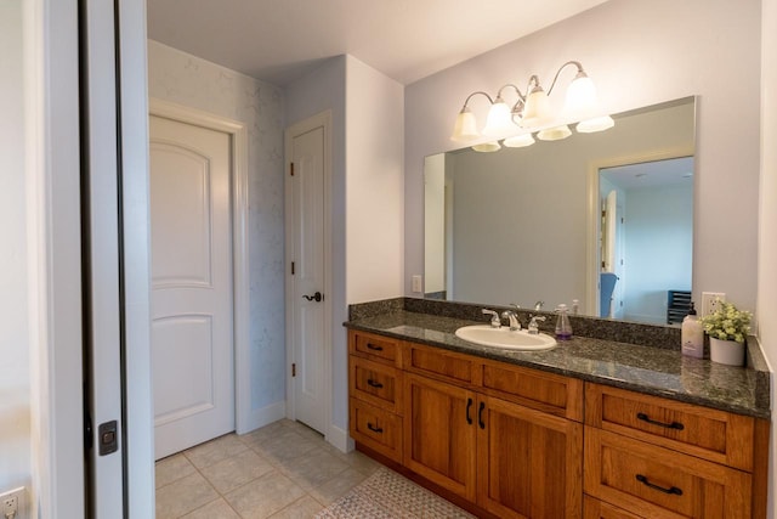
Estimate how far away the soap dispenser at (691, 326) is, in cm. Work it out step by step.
Endpoints: (692, 302), (692, 357)
Real size ≈ 22.5 cm
Size in the image = 357 − 302 = 55 px
Focal length ≈ 360 px
Distance = focal length × real size ÷ size in the image = 360 × 22.5 ÷ 55 = 147.3 cm
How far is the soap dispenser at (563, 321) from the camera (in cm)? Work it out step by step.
Endpoints: (563, 303), (563, 340)
Real size ≈ 18.4 cm
Size in the image = 340 − 303 = 37 px
Distance = focal length × real size ÷ size in the image = 360 × 18.4 ÷ 37 = 179.0 cm
